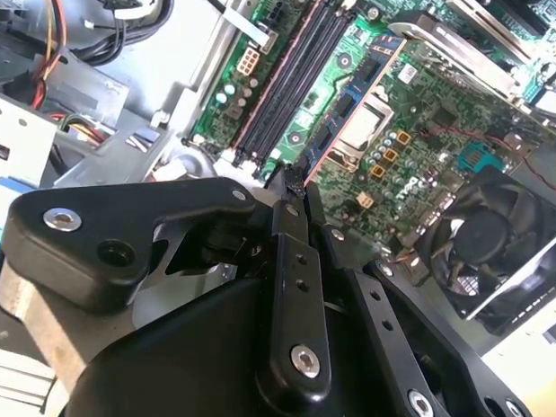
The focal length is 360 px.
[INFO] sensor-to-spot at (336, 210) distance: 35.5cm.
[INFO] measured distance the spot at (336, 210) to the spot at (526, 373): 42.3cm.
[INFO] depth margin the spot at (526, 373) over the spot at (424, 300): 40.8cm.
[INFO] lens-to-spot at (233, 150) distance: 30.1cm.
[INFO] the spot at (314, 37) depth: 27.4cm.
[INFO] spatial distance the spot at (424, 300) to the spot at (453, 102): 26.1cm.
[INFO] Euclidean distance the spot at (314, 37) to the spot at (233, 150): 11.0cm.
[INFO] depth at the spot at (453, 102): 31.0cm.
